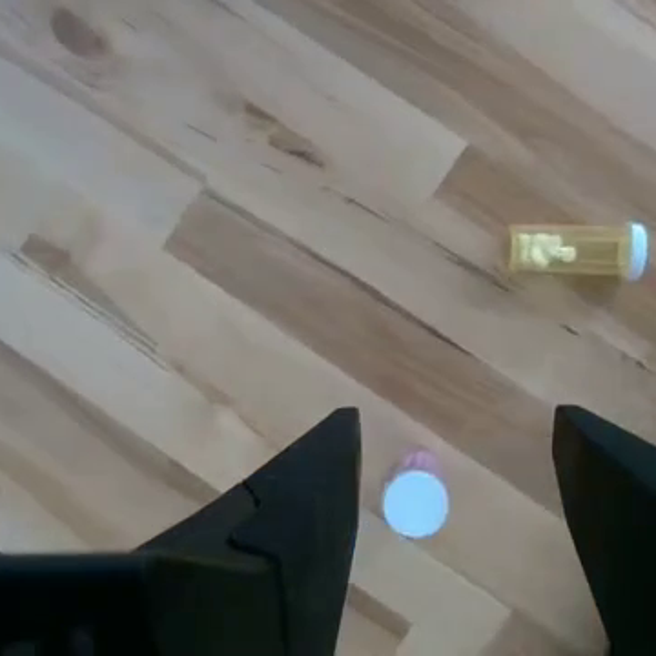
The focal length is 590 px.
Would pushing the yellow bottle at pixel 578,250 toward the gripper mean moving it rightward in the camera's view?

no

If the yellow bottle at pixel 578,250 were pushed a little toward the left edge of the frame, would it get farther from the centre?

no

